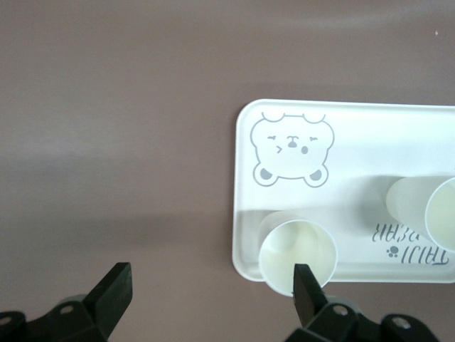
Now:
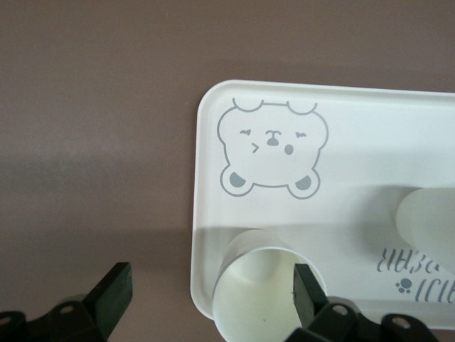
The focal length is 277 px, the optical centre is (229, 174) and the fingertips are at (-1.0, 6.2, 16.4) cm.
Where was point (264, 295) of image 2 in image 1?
[288, 259]
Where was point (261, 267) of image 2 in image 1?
[285, 239]
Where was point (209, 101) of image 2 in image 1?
[244, 115]
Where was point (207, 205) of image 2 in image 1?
[243, 194]
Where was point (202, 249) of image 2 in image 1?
[240, 227]
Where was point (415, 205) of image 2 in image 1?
[401, 190]
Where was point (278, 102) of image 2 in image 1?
[296, 114]
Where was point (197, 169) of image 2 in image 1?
[236, 167]
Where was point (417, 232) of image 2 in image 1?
[403, 210]
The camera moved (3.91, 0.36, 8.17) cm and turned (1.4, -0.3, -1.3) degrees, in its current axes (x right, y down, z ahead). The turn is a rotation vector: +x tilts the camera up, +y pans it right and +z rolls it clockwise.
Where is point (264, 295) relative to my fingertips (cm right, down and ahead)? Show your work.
In image 1: (288, 259)
Lens distortion: small
Corrected for the turn = (288, 259) rotated by (-1.4, 0.3, 1.3) degrees = (288, 268)
Disparity in y = 268 − 295 = -27 px
Pixels from centre = 268 − 174 = 94 px
Depth = (focal length × move down − pixels from centre × move ahead) ÷ disparity = (277 × 0.36 − 94 × 8.17) ÷ (-27) = (99.72 − 767.98) ÷ (-27) = -668.26 ÷ (-27) = 24.8 cm
Right of the camera = (x − centre x) × depth ÷ focal length = (264 − 229) × 24.8 ÷ 277 = 3.1 cm
Down from the camera = (y − centre y) × depth ÷ focal length = (295 − 174) × 24.8 ÷ 277 = 10.8 cm
Offset = (right, down, depth) − fingertips = (3.1, 10.8, 24.8) − (-1.0, 6.2, 16.4) = (4.1, 4.6, 8.4) cm
Would the fingertips close on that exact spot? no
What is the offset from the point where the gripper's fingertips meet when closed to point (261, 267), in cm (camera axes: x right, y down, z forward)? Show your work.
In image 1: (285, 239)
Lens distortion: small
Corrected for the turn = (285, 239) rotated by (-1.4, 0.3, 1.3) degrees = (285, 248)
Disparity in x = 285 − 261 = 24 px
Pixels from centre = 285 − 229 = 56 px
Depth = (focal length × move right − pixels from centre × move ahead) ÷ disparity = (277 × 3.91 − 56 × 8.17) ÷ 24 = (1083.07 − 457.52) ÷ 24 = 625.55 ÷ 24 = 26.1 cm
Right of the camera = (x − centre x) × depth ÷ focal length = (261 − 229) × 26.1 ÷ 277 = 3.0 cm
Down from the camera = (y − centre y) × depth ÷ focal length = (267 − 174) × 26.1 ÷ 277 = 8.8 cm
Offset = (right, down, depth) − fingertips = (3.0, 8.8, 26.1) − (-1.0, 6.2, 16.4) = (4.0, 2.6, 9.7) cm
Would the fingertips close on that exact spot? no
